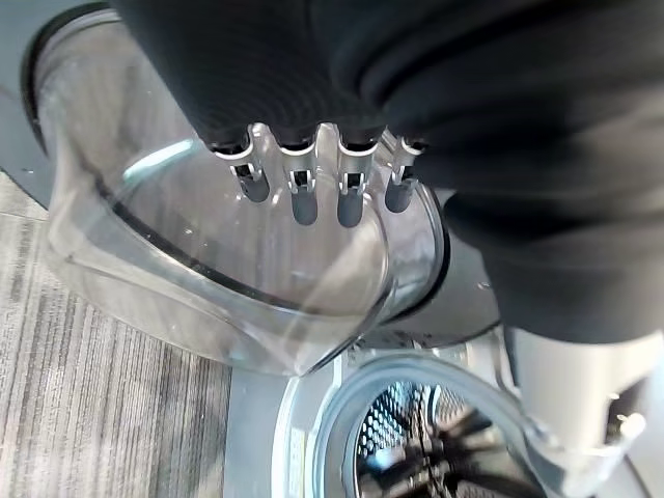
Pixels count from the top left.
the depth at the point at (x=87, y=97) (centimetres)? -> Approx. 20.7 cm
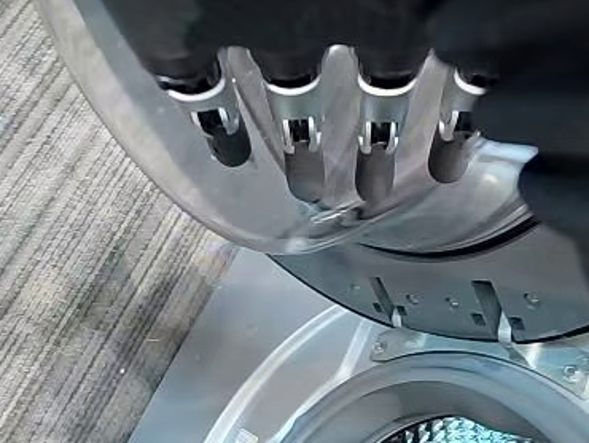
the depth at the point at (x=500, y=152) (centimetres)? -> Approx. 21.4 cm
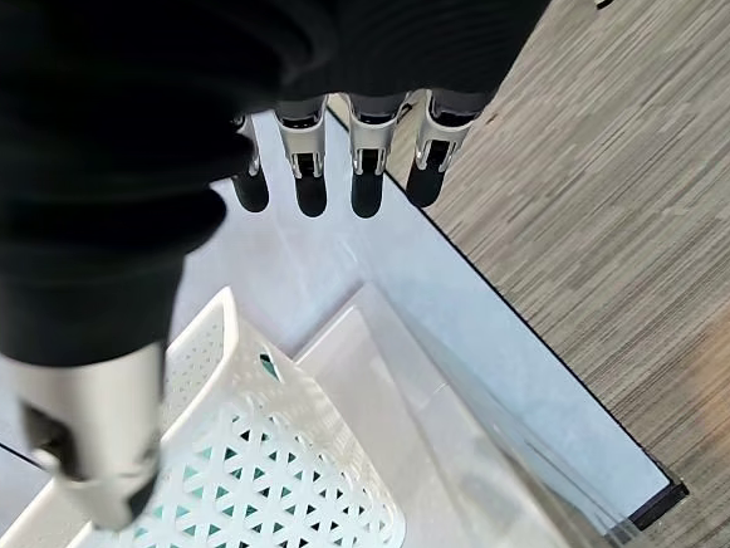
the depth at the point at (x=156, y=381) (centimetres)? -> Approx. 9.3 cm
